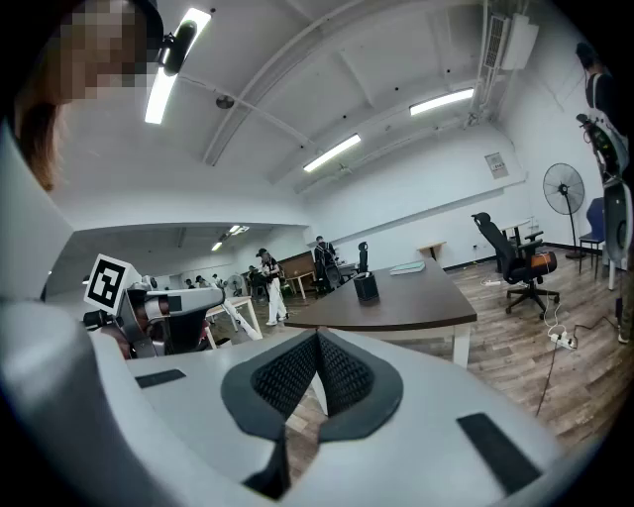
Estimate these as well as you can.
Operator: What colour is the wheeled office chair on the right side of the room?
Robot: Black
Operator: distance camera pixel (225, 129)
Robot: 5.9 feet.
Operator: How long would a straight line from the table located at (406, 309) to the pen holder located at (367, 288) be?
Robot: 0.8 feet.
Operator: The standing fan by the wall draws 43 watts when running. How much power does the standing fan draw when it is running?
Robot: 43 watts
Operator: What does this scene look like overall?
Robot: It is a wide, fisheye view of a large indoor workspace with pale walls and bright ceiling lights, seen past a gripper in the foreground. Tables, office chairs and a standing fan are spread around the room. Several people are present, some of them in the background.
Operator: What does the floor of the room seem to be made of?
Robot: The floor seems to be made of wood or wood-look planks.
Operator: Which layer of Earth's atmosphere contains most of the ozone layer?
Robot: The stratosphere
